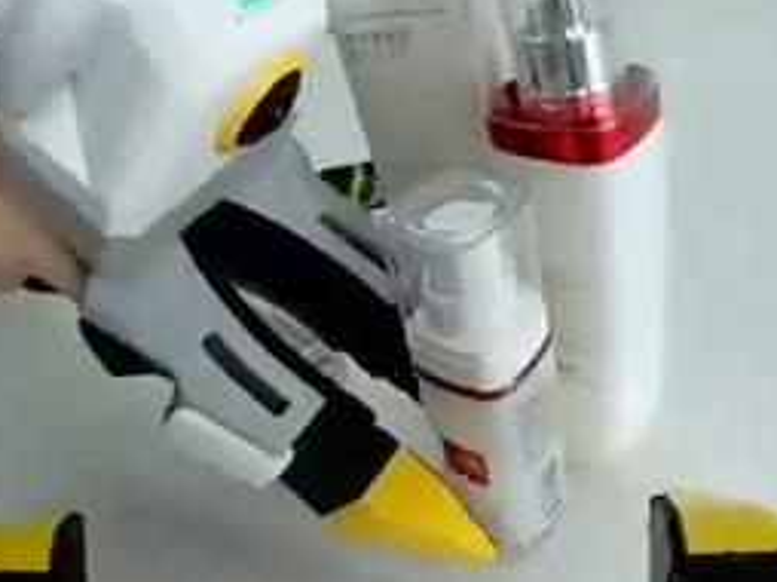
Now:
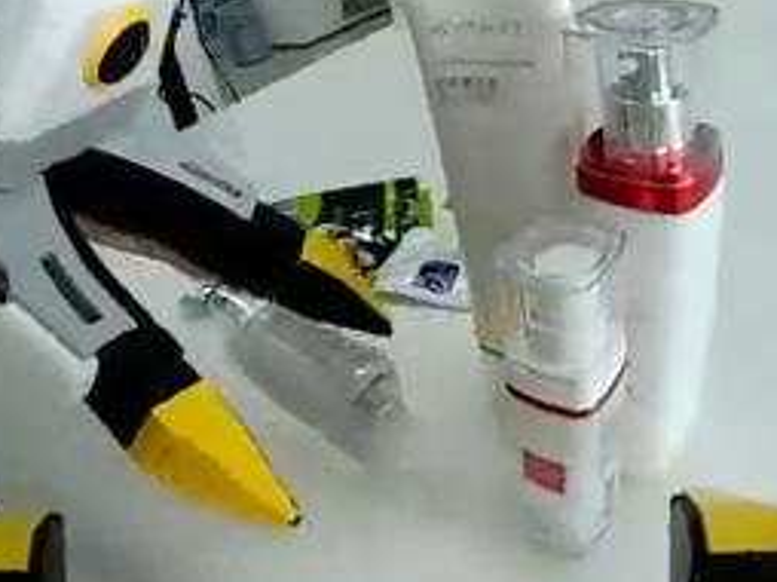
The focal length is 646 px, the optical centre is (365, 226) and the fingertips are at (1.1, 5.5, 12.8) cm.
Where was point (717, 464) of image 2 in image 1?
[678, 447]
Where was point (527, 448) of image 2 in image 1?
[446, 437]
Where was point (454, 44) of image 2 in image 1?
out of view
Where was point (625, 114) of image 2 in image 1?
[535, 54]
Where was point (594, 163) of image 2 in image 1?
[509, 112]
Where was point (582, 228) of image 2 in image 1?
[480, 181]
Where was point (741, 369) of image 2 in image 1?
[710, 348]
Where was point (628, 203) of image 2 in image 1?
[548, 155]
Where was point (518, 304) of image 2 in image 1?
[418, 273]
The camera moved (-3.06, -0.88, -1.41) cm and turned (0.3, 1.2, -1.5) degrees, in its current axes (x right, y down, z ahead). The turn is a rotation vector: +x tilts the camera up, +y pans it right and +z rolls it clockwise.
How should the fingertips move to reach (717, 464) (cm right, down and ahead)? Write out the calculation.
Same point in image 1: (678, 447)
Lens distortion: too large to triangulate
Estimated depth: about 20.7 cm
Right of the camera: about 13.4 cm
Down from the camera: about 9.0 cm
From the fingertips = (right, down, depth) - fingertips = (13.4, 9.0, 20.7) - (1.1, 5.5, 12.8) = (12.3, 3.5, 7.9) cm
If I closed now, would that point be between the fingertips? no
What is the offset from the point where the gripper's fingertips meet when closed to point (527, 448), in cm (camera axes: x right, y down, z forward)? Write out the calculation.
Same point in image 1: (446, 437)
Lens distortion: too large to triangulate
Estimated depth: about 17.3 cm
Right of the camera: about 4.7 cm
Down from the camera: about 6.4 cm
From the fingertips = (right, down, depth) - fingertips = (4.7, 6.4, 17.3) - (1.1, 5.5, 12.8) = (3.6, 0.9, 4.5) cm
If I closed now, would that point be between the fingertips? no
